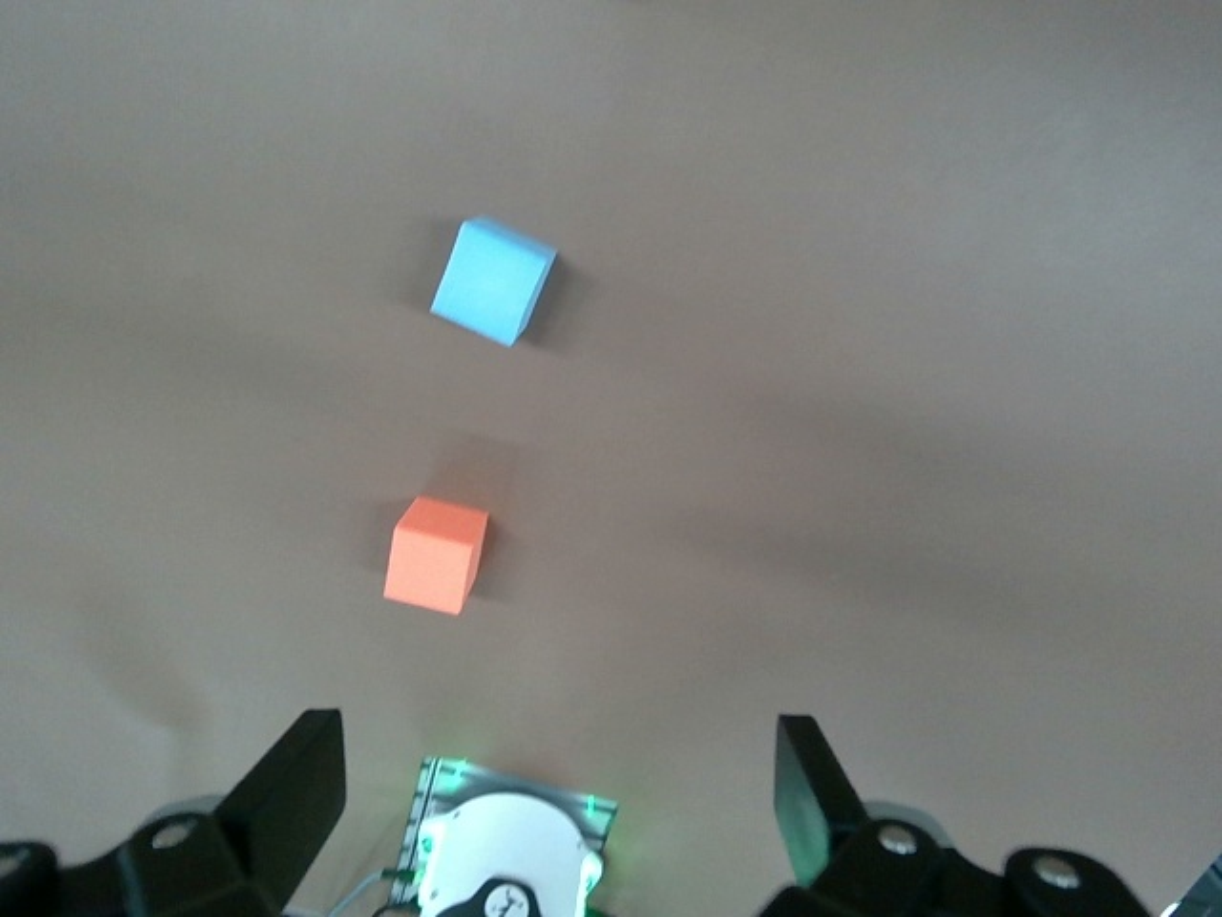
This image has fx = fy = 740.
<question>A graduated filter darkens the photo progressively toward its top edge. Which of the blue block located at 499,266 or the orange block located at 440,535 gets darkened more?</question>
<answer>The blue block</answer>
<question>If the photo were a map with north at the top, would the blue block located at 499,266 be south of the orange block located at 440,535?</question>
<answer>No</answer>
